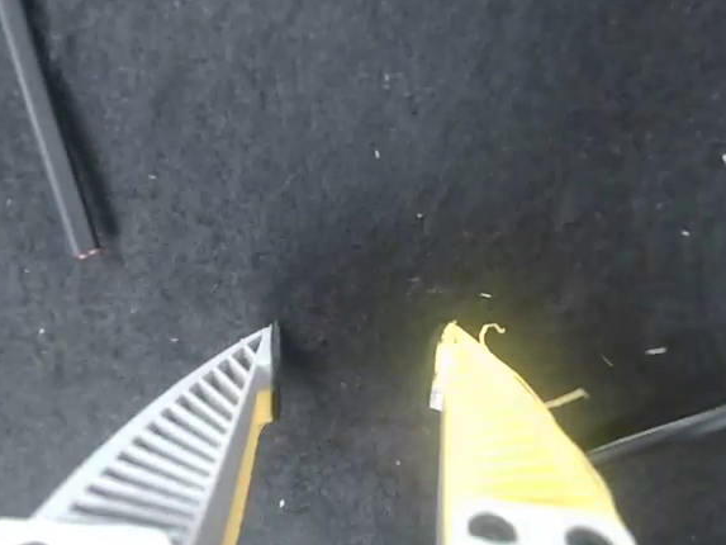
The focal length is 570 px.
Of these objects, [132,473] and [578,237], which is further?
[578,237]

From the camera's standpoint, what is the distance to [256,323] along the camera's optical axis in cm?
12.3

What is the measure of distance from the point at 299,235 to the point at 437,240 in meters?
0.028

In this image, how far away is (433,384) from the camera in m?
0.119

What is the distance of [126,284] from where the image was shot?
0.121 m

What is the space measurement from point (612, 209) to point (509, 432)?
53mm

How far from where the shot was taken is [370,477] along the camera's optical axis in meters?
0.134

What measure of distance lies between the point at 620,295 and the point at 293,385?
0.236 feet

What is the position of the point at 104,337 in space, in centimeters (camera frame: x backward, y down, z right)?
(-12.4, 1.4, -5.6)

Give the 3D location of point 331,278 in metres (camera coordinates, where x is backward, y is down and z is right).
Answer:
(-0.121, 0.001, -0.007)

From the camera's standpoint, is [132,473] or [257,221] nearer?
[132,473]

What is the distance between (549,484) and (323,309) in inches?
2.26

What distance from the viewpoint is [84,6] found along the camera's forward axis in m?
0.107

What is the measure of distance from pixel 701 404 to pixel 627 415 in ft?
0.051

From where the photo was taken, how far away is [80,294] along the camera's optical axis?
0.121 metres

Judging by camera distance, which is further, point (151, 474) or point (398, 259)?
point (398, 259)

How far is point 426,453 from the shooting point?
5.20 inches

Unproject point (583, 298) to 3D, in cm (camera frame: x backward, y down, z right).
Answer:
(-12.3, 0.5, 4.6)

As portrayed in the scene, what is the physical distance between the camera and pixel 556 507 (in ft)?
0.254

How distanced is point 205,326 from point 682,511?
0.116m

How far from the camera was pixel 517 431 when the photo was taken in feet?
0.303
